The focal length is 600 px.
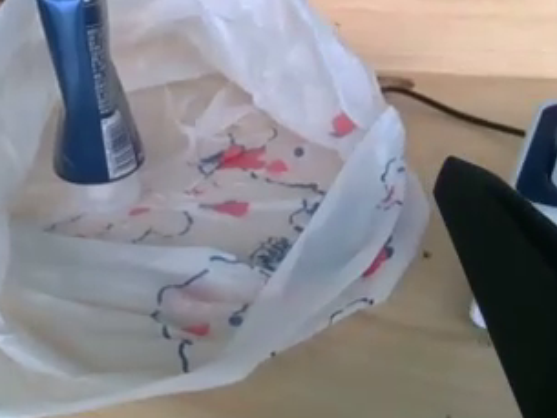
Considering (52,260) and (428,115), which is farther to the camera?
(428,115)

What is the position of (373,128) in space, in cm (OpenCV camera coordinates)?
(5.1, -4.5, 35.5)

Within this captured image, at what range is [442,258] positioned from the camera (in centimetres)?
32.2

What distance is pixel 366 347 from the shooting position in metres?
0.268

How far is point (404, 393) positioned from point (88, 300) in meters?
0.143

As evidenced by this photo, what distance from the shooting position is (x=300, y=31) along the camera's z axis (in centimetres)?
41.3

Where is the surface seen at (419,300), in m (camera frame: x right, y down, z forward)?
(0.063, 0.042, 0.296)

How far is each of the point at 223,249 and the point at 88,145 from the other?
97mm

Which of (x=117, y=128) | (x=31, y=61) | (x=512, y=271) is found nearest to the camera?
(x=512, y=271)

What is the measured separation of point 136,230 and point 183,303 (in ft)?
0.267

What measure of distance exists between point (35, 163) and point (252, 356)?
0.742 feet

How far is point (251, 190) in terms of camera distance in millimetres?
396

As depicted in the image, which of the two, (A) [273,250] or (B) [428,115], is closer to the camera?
(A) [273,250]

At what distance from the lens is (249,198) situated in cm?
38.8

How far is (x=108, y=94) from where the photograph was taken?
322 mm

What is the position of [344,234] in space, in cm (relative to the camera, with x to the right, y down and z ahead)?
(3.0, 1.2, 30.3)

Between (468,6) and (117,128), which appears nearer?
(117,128)

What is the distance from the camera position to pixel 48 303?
262 mm

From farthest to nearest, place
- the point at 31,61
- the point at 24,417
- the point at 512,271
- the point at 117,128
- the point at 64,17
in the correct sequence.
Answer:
1. the point at 31,61
2. the point at 117,128
3. the point at 64,17
4. the point at 24,417
5. the point at 512,271

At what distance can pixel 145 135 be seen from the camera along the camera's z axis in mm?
456

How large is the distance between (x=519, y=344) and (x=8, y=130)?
326 millimetres

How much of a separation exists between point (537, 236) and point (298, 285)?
0.178 meters

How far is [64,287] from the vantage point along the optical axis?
0.281m
